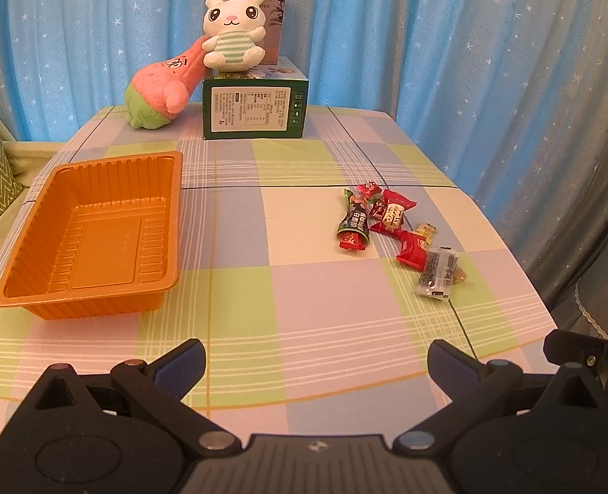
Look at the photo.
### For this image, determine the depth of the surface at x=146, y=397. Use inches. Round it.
Looks like 3 in.

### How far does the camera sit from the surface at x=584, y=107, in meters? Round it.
Approximately 0.78 m.

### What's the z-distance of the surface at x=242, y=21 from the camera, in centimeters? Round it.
About 55 cm from the camera.

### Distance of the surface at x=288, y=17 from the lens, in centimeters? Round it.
The depth is 74 cm.

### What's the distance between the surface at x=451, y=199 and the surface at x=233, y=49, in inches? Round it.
They're about 20 in apart.

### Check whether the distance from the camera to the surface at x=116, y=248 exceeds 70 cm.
no

